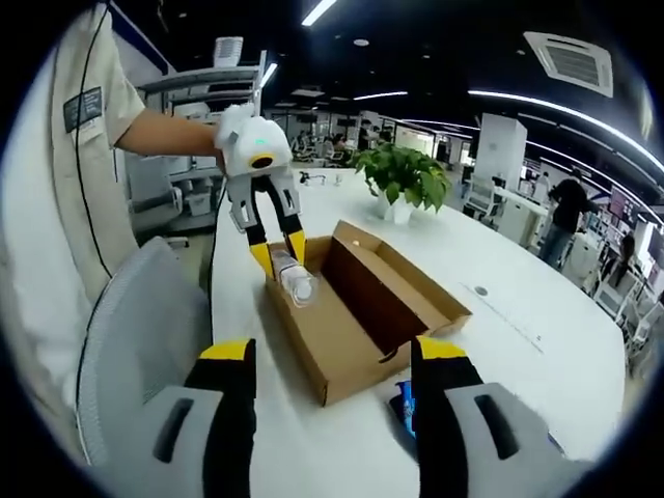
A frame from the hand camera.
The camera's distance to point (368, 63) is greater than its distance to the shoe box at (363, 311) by 2.888 metres.
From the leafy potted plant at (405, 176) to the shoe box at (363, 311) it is 0.509 metres.
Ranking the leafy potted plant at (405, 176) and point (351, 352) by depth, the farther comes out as the leafy potted plant at (405, 176).
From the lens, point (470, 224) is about 0.908 metres away.
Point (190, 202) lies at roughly 2.160 metres from the camera.
